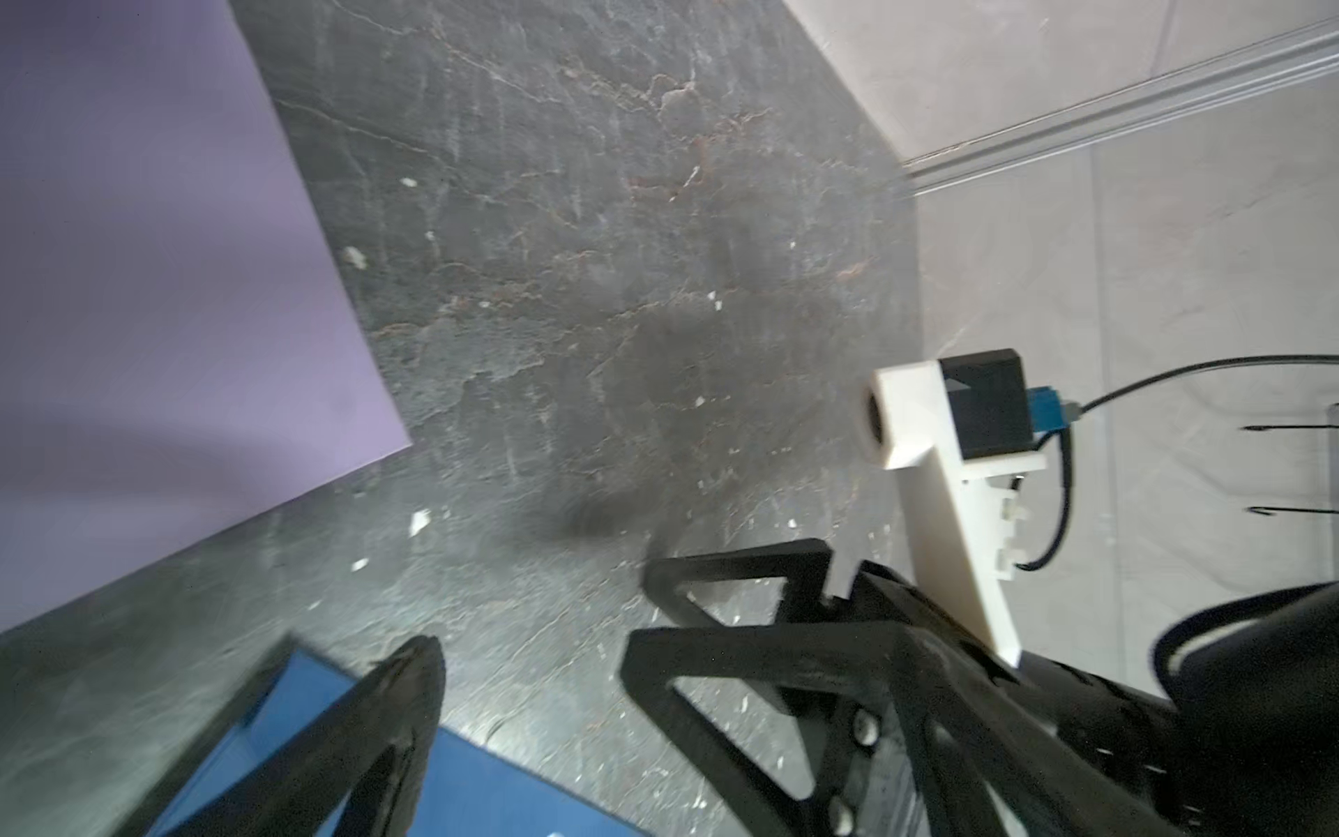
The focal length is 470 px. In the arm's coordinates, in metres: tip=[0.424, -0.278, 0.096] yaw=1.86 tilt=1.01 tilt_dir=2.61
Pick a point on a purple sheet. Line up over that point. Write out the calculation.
Purple sheet: pixel (192, 393)
Where the gripper would land: (482, 601)
Error right in the image ≈ -0.068 m
Error up in the image ≈ 0.052 m
Image right, in the arm's axes = (cos(yaw), sin(yaw)) = (cos(1.86), sin(1.86)) = (-0.285, 0.958)
Image up, in the arm's axes = (-sin(yaw), cos(yaw)) = (-0.958, -0.285)
Move = error right × image right + error up × image up = -0.068 × (-0.285, 0.958) + 0.052 × (-0.958, -0.285) = (-0.030, -0.080) m
New position = tip + move = (0.424, -0.278) + (-0.030, -0.080) = (0.394, -0.358) m
Length of the move = √((-0.030)² + (-0.080)²) = 0.085 m
Lined up to begin with (within 0.02 m)? 0.085 ≥ 0.02, so no
